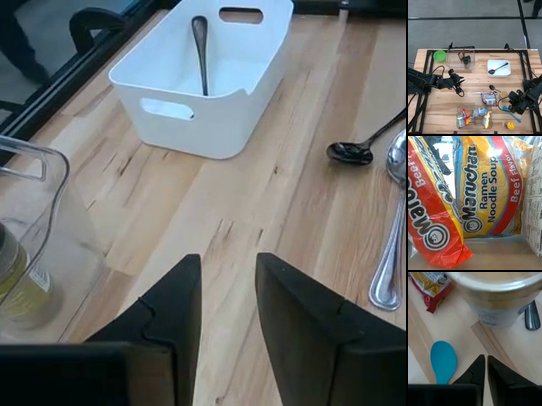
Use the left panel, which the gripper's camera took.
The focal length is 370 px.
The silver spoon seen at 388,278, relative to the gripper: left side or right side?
Right, as far as I can tell.
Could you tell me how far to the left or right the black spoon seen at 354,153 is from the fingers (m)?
Something like 0.13m to the right.
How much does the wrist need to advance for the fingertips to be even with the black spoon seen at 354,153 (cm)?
24cm ahead.
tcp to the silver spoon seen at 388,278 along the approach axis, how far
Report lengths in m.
Approx. 0.14m.
